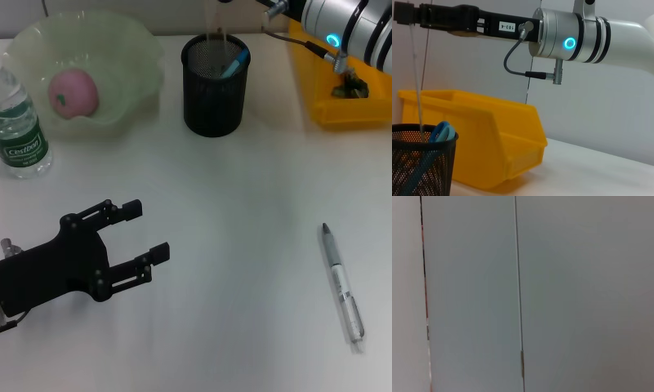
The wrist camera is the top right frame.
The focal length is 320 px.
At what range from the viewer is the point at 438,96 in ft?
1.945

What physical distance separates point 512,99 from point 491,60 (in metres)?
0.148

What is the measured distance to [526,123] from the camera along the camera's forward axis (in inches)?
22.11

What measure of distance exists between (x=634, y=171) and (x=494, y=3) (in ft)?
1.527

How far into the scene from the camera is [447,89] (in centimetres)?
62.2

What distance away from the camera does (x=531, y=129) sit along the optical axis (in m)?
0.559

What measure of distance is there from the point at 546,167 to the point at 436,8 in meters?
0.373

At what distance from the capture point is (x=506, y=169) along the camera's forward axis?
448mm

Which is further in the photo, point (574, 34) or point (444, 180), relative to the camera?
point (574, 34)

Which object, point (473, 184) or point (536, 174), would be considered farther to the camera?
point (536, 174)

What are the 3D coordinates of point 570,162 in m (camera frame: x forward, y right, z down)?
(0.683, 0.101, 0.135)

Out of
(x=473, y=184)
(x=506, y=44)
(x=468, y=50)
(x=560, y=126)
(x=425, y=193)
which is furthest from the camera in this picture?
(x=560, y=126)

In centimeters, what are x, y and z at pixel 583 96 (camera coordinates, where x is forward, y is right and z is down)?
(83.7, 15.7, -0.5)

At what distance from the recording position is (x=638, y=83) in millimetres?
779

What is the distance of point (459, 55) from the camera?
63.3cm

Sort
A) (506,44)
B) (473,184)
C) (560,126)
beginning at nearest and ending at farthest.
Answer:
(473,184), (506,44), (560,126)

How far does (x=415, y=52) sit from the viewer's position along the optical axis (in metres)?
0.540

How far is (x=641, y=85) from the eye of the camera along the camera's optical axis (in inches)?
30.57

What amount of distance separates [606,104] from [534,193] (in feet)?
1.296

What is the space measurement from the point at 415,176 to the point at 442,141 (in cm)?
4.1

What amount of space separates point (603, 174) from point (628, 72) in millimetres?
283

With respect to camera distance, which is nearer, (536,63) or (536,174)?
(536,174)

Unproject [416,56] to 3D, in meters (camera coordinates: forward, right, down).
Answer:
(0.544, -0.175, -0.069)
